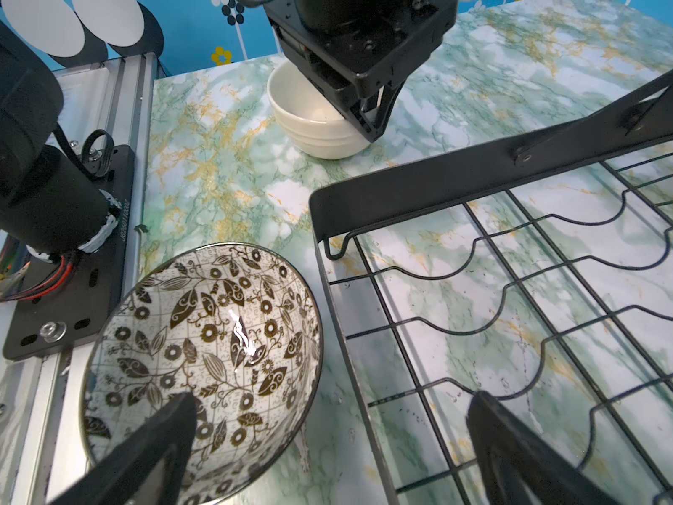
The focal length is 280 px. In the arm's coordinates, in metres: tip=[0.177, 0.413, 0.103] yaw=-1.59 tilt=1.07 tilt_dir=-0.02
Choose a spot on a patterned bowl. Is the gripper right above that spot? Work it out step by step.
Patterned bowl: pixel (210, 349)
Spot straight below the gripper: (327, 429)
Gap right in the image ≈ -0.078 m
Gap up in the image ≈ 0.042 m
Image right, in the arm's axes = (cos(yaw), sin(yaw)) = (cos(-1.59), sin(-1.59)) = (-0.019, -1.000)
Image up, in the arm's axes = (-sin(yaw), cos(yaw)) = (1.000, -0.019)
Move = gap right * image right + gap up * image up = -0.078 * (-0.019, -1.000) + 0.042 * (1.000, -0.019) = (0.043, 0.077) m
Goal = tip + move = (0.177, 0.413) + (0.043, 0.077) = (0.220, 0.490) m
Length of the move = sqrt(0.043^2 + 0.077^2) = 0.088 m
Lined up (within 0.02 m)? 0.088 >= 0.02, so no
